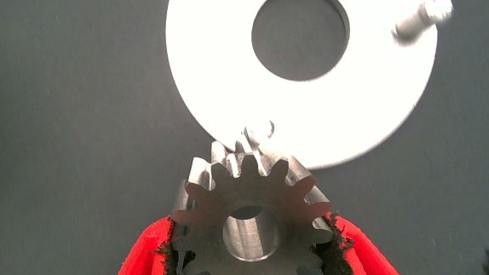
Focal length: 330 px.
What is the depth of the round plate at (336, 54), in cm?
16.7
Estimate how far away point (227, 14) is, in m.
0.168
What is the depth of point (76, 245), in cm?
18.6
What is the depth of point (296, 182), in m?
0.079
